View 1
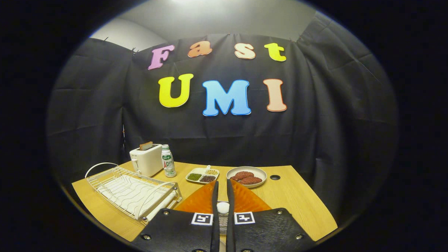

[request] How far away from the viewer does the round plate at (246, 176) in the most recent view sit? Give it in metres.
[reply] 0.546 m or so.
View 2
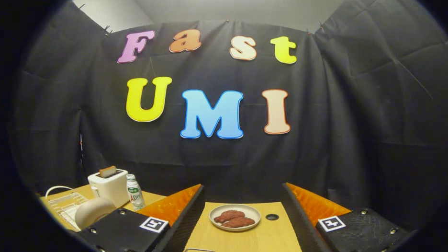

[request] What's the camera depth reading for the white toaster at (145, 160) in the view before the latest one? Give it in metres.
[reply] 0.493 m, roughly.
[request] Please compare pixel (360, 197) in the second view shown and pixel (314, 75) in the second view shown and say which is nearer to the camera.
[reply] Pixel (360, 197) in the second view shown, it seems.
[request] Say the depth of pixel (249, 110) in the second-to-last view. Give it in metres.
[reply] I'd estimate 0.858 m.
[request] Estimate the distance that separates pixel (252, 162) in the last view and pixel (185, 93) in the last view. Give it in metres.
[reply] Approximately 0.588 m.
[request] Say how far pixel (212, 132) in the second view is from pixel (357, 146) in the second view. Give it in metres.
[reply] That's roughly 0.818 m.
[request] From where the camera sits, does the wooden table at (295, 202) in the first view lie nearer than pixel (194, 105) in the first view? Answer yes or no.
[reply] Yes
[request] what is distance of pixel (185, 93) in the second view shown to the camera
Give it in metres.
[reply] Its depth is about 0.864 m.
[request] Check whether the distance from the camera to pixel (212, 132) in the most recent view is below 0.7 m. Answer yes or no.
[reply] No
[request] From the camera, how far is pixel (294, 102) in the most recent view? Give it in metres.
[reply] That's 0.876 m.
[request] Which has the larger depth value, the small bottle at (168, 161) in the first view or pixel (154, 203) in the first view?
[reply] That's the small bottle at (168, 161) in the first view.
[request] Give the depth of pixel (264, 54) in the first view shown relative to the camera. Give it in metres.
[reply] The depth is 0.842 m.
